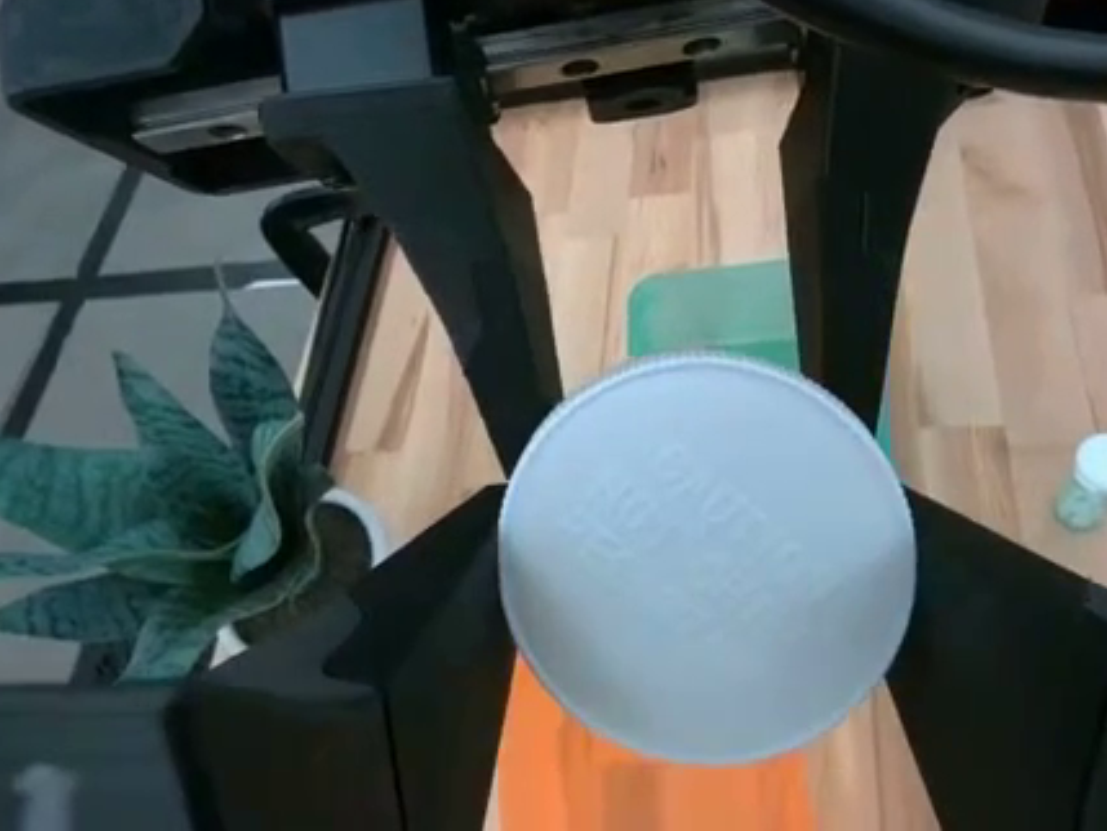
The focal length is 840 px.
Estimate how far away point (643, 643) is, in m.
0.088
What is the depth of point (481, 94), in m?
0.124
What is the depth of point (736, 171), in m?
0.582
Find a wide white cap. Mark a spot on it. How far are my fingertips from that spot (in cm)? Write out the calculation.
Where the fingertips would meet: pixel (686, 520), depth: about 11.0 cm
Wide white cap: pixel (708, 538), depth: about 8.7 cm
Ahead = object depth - fingertip depth = 8.7 - 11.0 = -2.3 cm
Right of the fingertips: about 0.0 cm
Down from the fingertips: about -0.2 cm
Total distance = sqrt(ahead^2 + right^2 + down^2) = sqrt((-2.3)^2 + 0.0^2 + (-0.2)^2) = 2.3 cm
